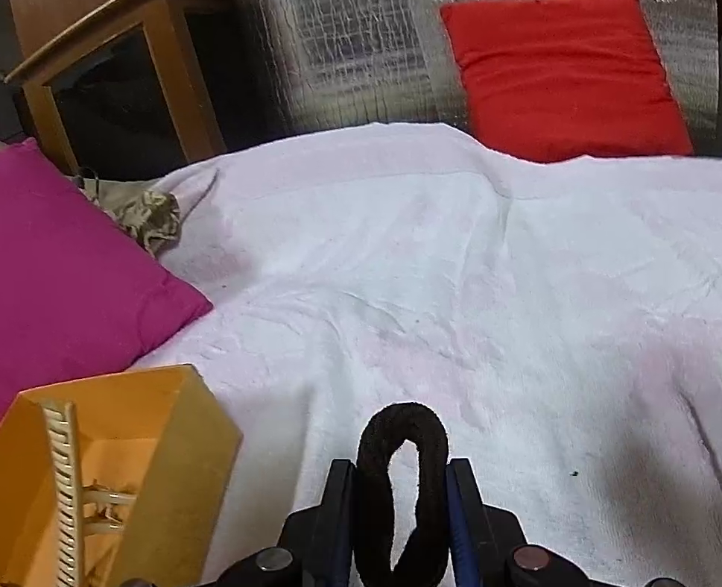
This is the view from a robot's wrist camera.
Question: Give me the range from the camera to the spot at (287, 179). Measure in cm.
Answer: 54.7 cm

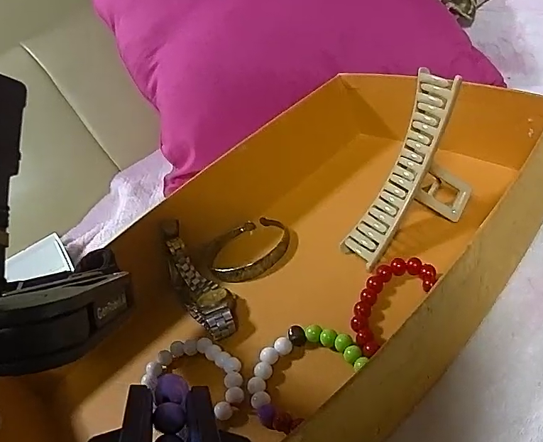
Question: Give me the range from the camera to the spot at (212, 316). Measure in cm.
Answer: 24.6 cm

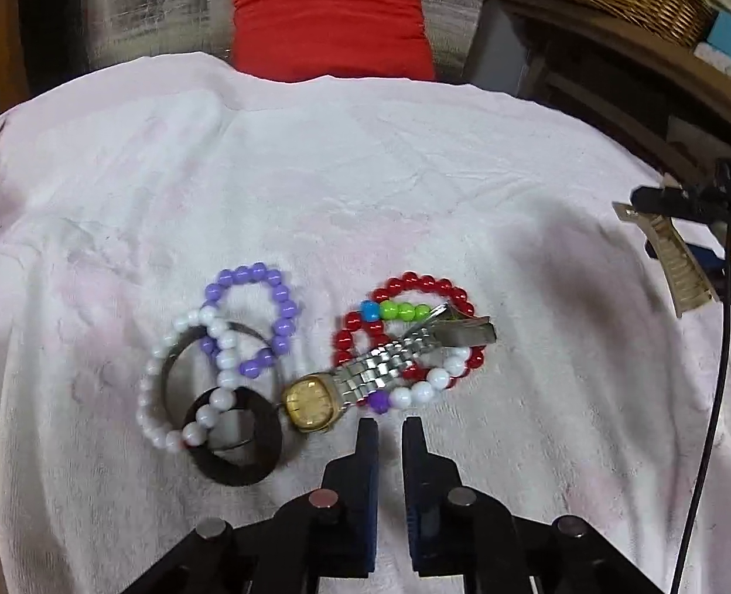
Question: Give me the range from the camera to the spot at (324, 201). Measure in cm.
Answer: 24.3 cm

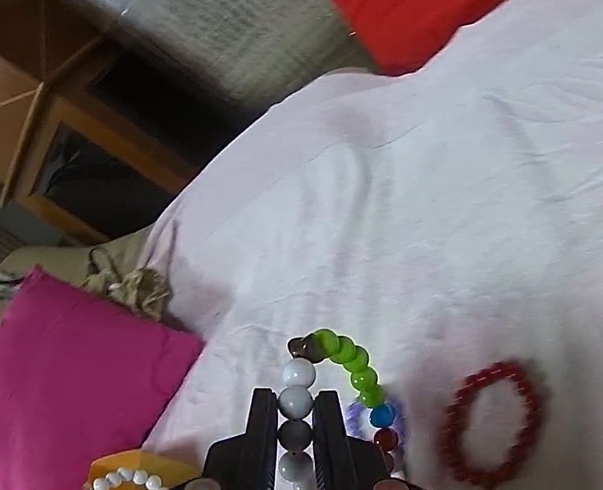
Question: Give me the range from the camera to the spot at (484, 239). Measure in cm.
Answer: 28.4 cm

